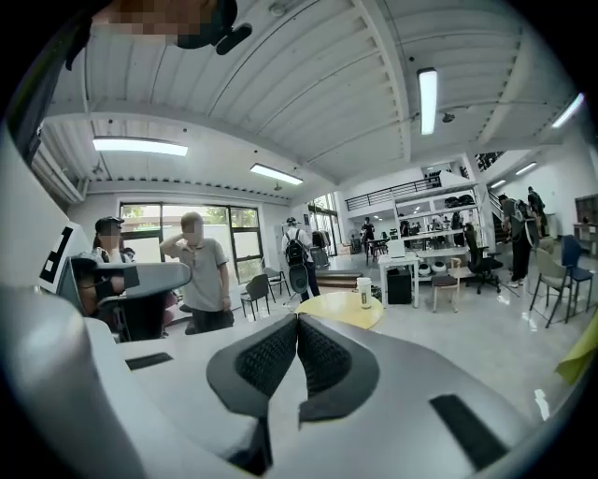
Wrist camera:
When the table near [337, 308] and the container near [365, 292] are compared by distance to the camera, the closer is the container.
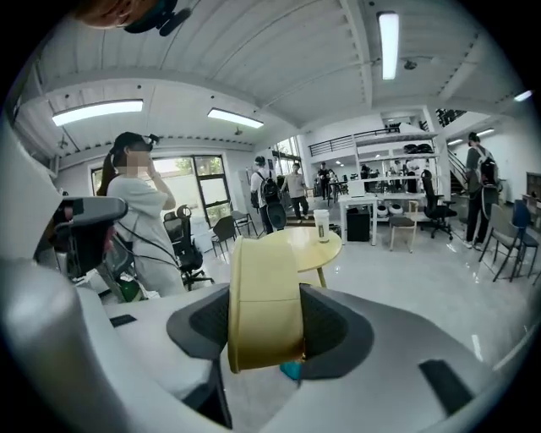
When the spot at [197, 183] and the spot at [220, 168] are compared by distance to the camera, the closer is the spot at [197, 183].
